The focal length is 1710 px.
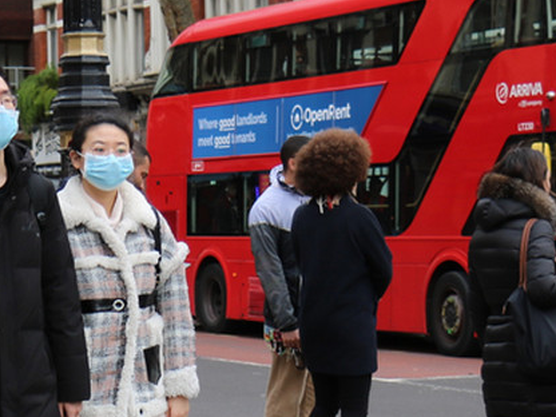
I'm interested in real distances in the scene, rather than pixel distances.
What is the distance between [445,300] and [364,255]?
11.7 meters

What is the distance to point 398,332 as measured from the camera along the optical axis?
2213 centimetres

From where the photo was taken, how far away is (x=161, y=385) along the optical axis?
5.46 metres

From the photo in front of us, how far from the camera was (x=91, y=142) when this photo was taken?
17.9ft

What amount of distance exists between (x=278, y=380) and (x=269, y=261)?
2.46 feet

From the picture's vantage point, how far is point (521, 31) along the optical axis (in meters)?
18.7

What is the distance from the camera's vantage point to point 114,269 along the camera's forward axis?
5.40 metres

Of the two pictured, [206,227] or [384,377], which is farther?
[206,227]

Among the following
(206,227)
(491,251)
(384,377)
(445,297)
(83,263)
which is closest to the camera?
(83,263)

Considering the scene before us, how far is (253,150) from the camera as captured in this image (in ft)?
77.4

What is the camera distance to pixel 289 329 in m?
8.70

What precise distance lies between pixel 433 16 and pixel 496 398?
45.0 feet

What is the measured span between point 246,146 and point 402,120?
12.1ft

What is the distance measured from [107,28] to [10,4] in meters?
15.6

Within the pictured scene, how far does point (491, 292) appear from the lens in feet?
22.3

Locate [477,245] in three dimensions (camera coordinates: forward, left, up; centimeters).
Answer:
(686, -79, -15)

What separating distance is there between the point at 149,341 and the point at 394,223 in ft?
51.0

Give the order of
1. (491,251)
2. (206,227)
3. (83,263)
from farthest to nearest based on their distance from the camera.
(206,227) > (491,251) > (83,263)

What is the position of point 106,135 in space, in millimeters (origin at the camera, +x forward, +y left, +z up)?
(5473, 551, 234)

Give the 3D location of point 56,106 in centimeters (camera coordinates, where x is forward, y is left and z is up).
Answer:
(942, 122, 57)

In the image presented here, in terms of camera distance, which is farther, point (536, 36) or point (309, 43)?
point (309, 43)

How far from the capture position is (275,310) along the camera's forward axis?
8731 mm

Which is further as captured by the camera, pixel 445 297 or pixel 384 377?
pixel 445 297
